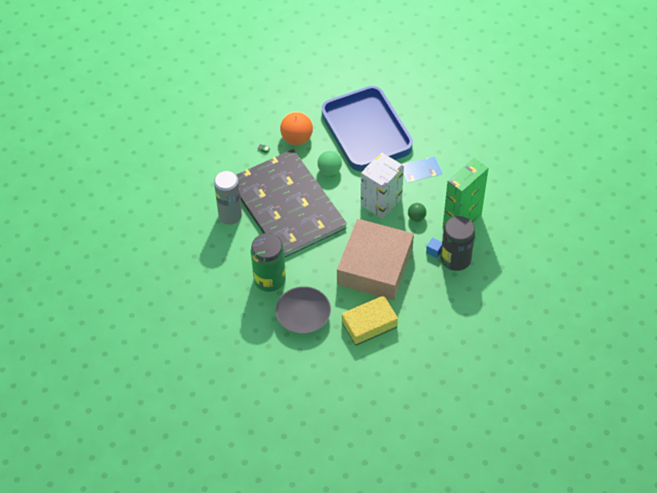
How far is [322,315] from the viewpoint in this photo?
270.8cm

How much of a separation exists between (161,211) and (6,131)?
452 millimetres

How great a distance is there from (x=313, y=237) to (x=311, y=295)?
0.148 metres

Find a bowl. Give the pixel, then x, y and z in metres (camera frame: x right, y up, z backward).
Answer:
[303, 310], at (-0.053, -0.136, -2.720)

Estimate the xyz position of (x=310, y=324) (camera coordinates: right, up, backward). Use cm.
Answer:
(-3.9, -16.4, -270.0)

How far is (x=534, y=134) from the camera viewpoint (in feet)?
9.833

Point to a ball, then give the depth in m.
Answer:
(329, 163), 2.889 m

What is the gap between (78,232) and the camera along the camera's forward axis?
112.17 inches

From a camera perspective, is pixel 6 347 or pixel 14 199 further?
pixel 14 199

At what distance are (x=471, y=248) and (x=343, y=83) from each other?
606 mm

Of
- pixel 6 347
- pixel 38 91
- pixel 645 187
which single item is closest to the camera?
pixel 6 347

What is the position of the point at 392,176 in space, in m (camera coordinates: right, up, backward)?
(0.139, 0.153, -2.780)

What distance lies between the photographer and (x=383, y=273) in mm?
2707

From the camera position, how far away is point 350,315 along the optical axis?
8.770 ft

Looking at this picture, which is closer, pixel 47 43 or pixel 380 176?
pixel 380 176

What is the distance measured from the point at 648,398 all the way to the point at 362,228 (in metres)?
0.697

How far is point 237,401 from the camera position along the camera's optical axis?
8.535 ft

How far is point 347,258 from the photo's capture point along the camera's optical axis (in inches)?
107.45

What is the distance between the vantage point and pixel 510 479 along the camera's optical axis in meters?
2.497
